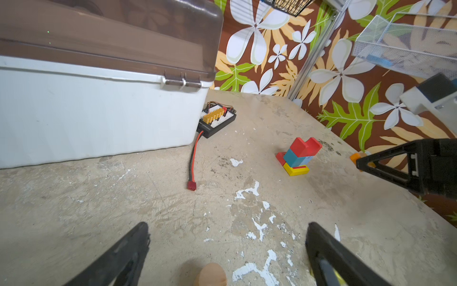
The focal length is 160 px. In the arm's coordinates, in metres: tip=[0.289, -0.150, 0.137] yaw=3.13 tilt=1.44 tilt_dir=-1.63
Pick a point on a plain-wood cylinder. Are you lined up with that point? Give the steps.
Plain-wood cylinder: pixel (210, 273)
Spot straight below the gripper: below the picture
Error right in the picture ≈ 0.014 m
Error up in the picture ≈ 0.012 m
Picture right, in the arm's axes = (cos(yaw), sin(yaw)) = (cos(3.13), sin(3.13)) = (-1.000, 0.012)
Picture up, in the arm's axes = (-sin(yaw), cos(yaw)) = (-0.012, -1.000)
Move = error right × picture right + error up × picture up = 0.014 × (-1.000, 0.012) + 0.012 × (-0.012, -1.000) = (-0.014, -0.012) m
New position = tip + move = (0.289, -0.150) + (-0.014, -0.012) = (0.275, -0.162) m
Length of the move = √((-0.014)² + (-0.012)²) = 0.018 m
Lined up (within 0.02 m)? 0.018 < 0.02, so yes
